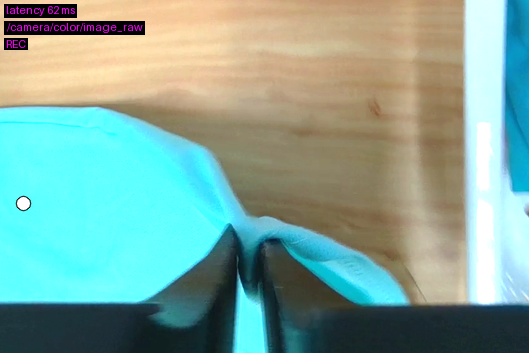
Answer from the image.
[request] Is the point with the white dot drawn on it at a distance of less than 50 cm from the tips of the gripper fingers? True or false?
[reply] True
